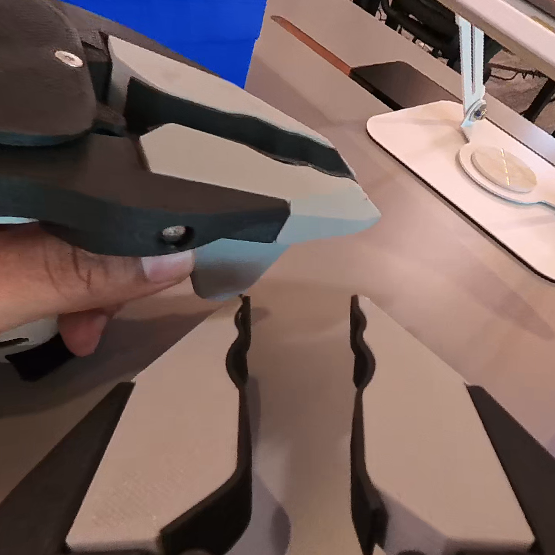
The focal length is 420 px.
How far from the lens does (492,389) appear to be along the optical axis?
220mm

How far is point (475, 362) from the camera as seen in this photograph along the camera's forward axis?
23.1cm

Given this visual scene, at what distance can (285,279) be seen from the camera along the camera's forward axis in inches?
9.69

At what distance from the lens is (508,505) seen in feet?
0.20

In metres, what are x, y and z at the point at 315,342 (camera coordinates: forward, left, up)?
(0.219, -0.020, -0.037)

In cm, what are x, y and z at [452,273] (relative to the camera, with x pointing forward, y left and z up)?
(28.2, -12.0, -0.1)

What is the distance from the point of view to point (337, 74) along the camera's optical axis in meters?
0.46

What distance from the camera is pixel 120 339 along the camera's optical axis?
19.8 centimetres

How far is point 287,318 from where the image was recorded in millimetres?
226

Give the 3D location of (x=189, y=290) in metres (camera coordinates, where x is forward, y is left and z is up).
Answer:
(0.227, 0.047, -0.010)

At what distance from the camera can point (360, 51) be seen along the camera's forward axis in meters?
0.52

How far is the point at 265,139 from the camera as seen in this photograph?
158 mm
